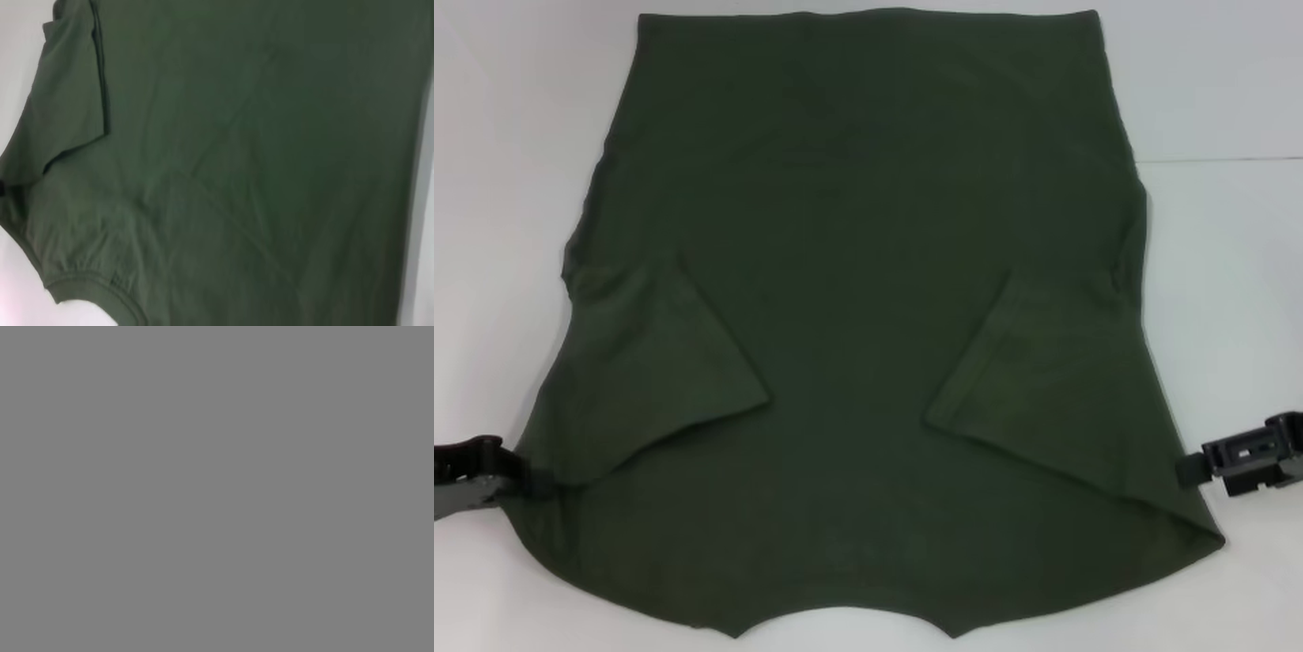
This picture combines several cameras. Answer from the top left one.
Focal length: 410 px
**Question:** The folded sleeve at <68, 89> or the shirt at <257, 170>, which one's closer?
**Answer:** the shirt

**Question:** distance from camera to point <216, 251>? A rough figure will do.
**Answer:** 29 cm

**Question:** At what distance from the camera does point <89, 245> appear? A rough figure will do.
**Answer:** 39 cm

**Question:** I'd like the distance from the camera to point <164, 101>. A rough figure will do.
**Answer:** 36 cm

